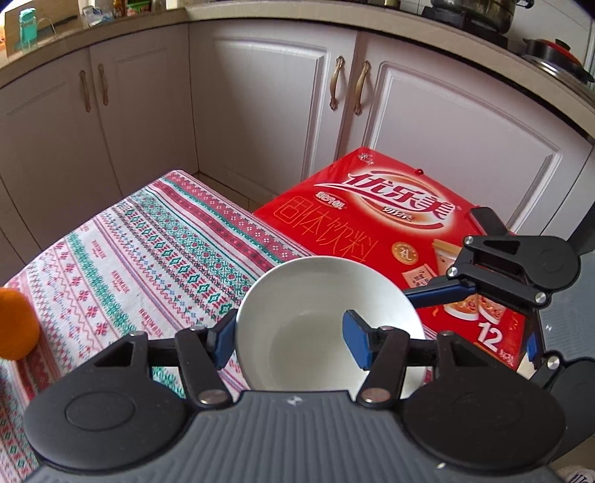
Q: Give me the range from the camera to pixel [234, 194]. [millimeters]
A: 1102mm
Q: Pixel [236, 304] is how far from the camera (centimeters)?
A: 27.6cm
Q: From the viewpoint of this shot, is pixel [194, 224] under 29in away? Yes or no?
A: yes
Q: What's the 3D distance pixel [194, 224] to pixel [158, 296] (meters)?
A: 0.110m
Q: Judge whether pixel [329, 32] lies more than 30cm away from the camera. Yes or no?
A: yes
